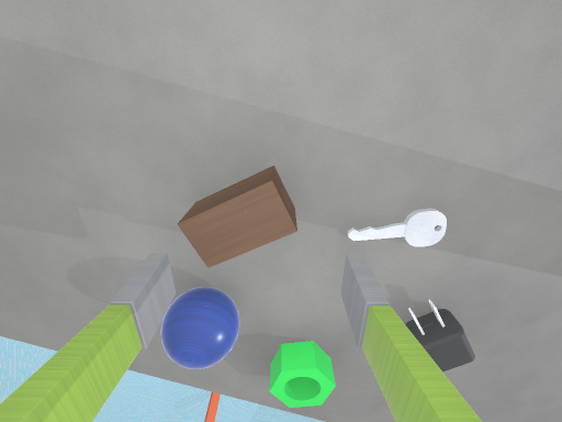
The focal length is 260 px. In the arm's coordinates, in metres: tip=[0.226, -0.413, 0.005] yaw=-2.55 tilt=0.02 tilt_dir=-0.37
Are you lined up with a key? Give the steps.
Key: at (409, 229)
Going straight down, the gripper lands at: (262, 240)
Gap right in the picture ≈ 0.082 m
Gap up in the picture ≈ 0.010 m
Picture right, in the arm's axes = (cos(yaw), sin(yaw)) = (cos(-2.55), sin(-2.55)) = (-0.830, -0.558)
Picture up, in the arm's axes = (-sin(yaw), cos(yaw)) = (0.558, -0.830)
Move = gap right * picture right + gap up * picture up = 0.082 * (-0.830, -0.558) + 0.010 * (0.558, -0.830) = (-0.062, -0.054) m
New position = tip + move = (0.226, -0.413) + (-0.062, -0.054) = (0.164, -0.467) m
Length of the move = sqrt((-0.062)^2 + (-0.054)^2) = 0.082 m
Lined up (within 0.02 m)? 0.082 >= 0.02, so no
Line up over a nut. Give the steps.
Nut: at (301, 365)
Going straight down, the gripper lands at: (262, 240)
Gap right in the picture ≈ 0.025 m
Gap up in the picture ≈ -0.082 m
Picture right, in the arm's axes = (cos(yaw), sin(yaw)) = (cos(-2.55), sin(-2.55)) = (-0.830, -0.558)
Picture up, in the arm's axes = (-sin(yaw), cos(yaw)) = (0.558, -0.830)
Move = gap right * picture right + gap up * picture up = 0.025 * (-0.830, -0.558) + (-0.082) * (0.558, -0.830) = (-0.067, 0.054) m
New position = tip + move = (0.226, -0.413) + (-0.067, 0.054) = (0.159, -0.359) m
Length of the move = sqrt((-0.067)^2 + 0.054^2) = 0.086 m
Lined up before the move (within 0.02 m)? 0.086 >= 0.02, so no
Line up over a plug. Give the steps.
Plug: at (441, 337)
Going straight down, the gripper lands at: (262, 240)
Gap right in the picture ≈ 0.106 m
Gap up in the picture ≈ -0.053 m
Picture right, in the arm's axes = (cos(yaw), sin(yaw)) = (cos(-2.55), sin(-2.55)) = (-0.830, -0.558)
Picture up, in the arm's axes = (-sin(yaw), cos(yaw)) = (0.558, -0.830)
Move = gap right * picture right + gap up * picture up = 0.106 * (-0.830, -0.558) + (-0.053) * (0.558, -0.830) = (-0.118, -0.015) m
New position = tip + move = (0.226, -0.413) + (-0.118, -0.015) = (0.108, -0.428) m
Length of the move = sqrt((-0.118)^2 + (-0.015)^2) = 0.119 m
Lined up before the move (within 0.02 m)? 0.119 >= 0.02, so no
